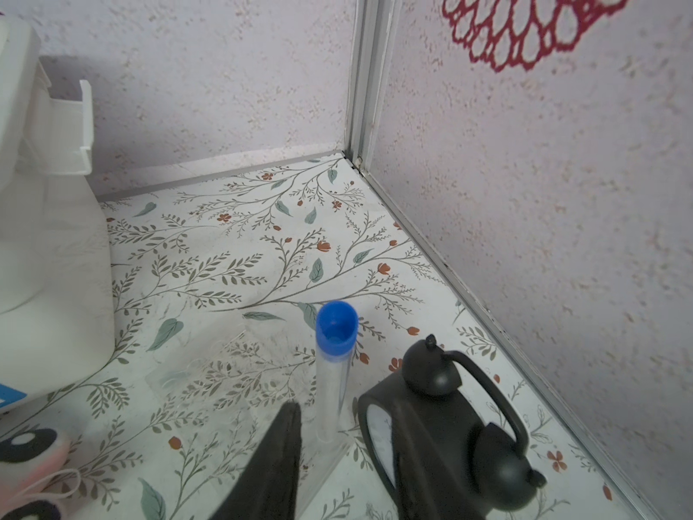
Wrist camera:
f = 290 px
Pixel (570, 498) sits 218 mm from the camera.
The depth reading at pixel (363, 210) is 391 mm.
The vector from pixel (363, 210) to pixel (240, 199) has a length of 162 mm.
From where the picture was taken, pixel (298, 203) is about 386 mm away.
